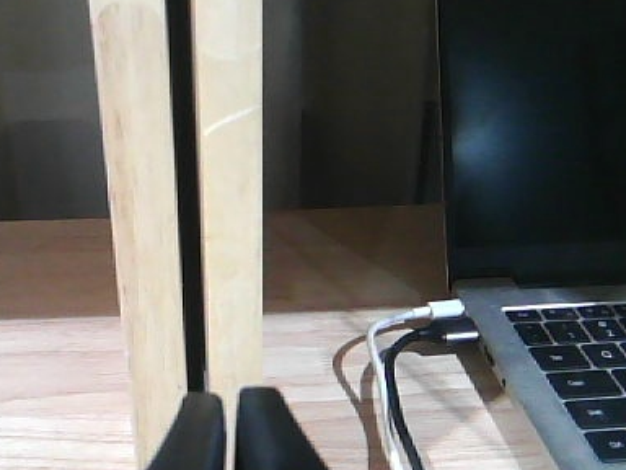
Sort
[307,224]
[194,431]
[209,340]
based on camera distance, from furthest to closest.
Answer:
[307,224], [209,340], [194,431]

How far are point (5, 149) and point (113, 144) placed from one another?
45.9 centimetres

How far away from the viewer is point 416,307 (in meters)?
0.456

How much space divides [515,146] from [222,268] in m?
0.282

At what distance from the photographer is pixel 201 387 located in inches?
9.13

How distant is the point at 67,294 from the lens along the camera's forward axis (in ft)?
1.489

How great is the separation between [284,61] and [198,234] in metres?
0.417

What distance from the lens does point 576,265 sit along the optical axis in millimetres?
461

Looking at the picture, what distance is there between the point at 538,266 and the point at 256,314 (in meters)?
0.276

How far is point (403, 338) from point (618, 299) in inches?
4.84

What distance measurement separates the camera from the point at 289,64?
0.603m

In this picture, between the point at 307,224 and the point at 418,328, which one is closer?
the point at 418,328

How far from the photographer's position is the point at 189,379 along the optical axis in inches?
9.71

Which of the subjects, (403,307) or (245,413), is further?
(403,307)

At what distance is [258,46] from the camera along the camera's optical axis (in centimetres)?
18.7

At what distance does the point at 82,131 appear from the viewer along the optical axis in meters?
0.614

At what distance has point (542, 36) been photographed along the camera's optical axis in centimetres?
44.8

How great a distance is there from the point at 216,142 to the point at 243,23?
1.12 inches

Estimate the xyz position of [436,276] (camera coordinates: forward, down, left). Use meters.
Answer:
(0.487, 0.025, -0.072)

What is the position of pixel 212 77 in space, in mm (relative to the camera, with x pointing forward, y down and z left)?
(187, -37, 23)

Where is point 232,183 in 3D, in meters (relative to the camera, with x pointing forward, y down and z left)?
(0.199, -0.013, 0.020)

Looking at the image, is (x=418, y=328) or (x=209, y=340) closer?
(x=209, y=340)

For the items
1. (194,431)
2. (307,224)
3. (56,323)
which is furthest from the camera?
(307,224)
